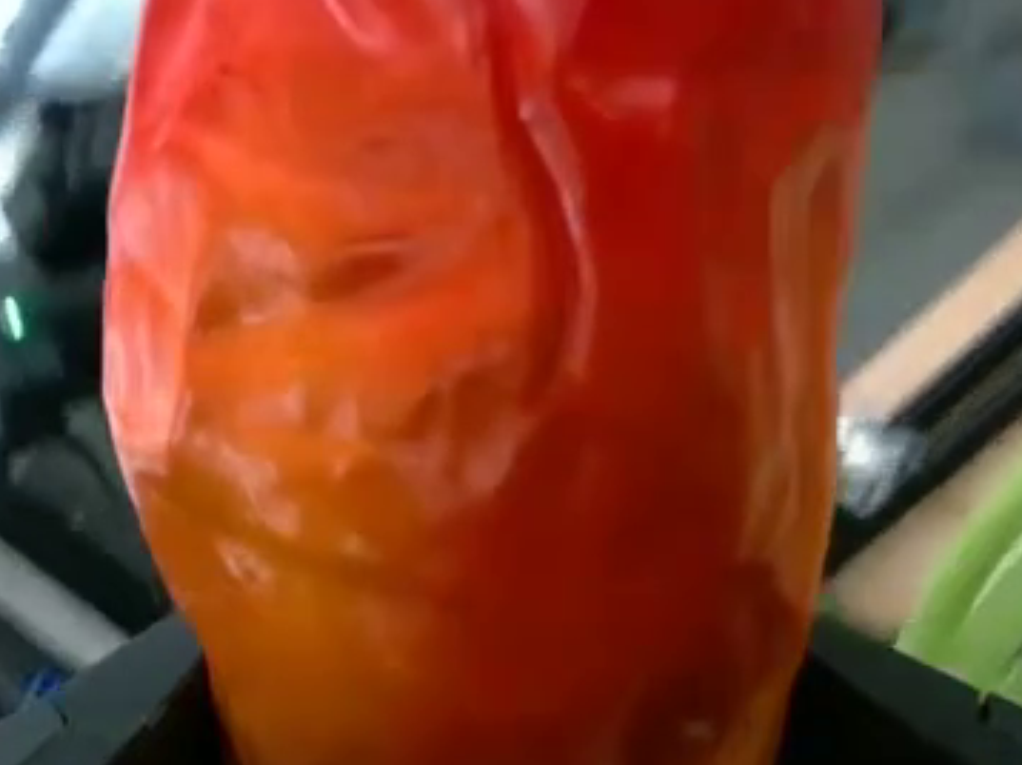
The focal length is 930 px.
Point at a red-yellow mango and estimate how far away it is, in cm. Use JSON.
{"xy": [481, 423], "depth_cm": 6.5}
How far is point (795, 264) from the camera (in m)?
0.068
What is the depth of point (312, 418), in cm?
6.8
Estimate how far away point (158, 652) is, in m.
0.083
